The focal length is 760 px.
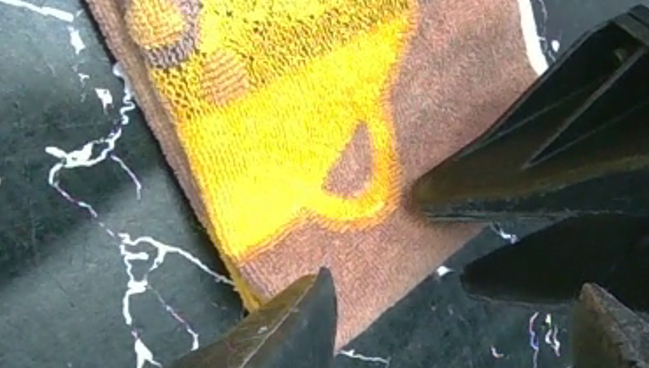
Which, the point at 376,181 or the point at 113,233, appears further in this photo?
the point at 376,181

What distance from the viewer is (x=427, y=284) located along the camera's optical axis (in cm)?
27.4

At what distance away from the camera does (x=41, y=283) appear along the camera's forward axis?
19.9cm

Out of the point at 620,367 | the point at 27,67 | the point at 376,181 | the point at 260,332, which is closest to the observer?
the point at 620,367

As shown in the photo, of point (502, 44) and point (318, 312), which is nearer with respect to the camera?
point (318, 312)

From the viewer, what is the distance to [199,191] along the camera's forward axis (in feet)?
0.668

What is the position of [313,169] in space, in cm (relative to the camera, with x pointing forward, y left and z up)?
(21.9, 0.2, 0.4)

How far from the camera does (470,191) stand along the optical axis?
213mm

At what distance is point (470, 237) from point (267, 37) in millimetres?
108

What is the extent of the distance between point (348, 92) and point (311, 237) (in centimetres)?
4.3

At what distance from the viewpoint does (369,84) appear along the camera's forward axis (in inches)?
8.73

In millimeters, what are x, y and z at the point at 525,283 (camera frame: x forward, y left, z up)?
(233, -64, -31)

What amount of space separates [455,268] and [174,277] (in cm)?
10.9

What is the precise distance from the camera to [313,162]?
8.58 inches

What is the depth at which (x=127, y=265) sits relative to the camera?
210 mm

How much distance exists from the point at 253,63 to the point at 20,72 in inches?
2.07

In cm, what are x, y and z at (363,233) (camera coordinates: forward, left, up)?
(23.4, -1.3, -1.5)

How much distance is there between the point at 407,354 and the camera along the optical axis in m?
0.276

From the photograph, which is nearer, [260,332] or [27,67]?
[260,332]

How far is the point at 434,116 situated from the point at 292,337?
0.473 feet

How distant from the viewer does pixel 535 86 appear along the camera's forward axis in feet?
0.718

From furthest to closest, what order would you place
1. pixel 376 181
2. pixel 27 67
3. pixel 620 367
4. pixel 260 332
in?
pixel 376 181 → pixel 27 67 → pixel 260 332 → pixel 620 367

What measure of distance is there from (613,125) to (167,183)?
12.1cm
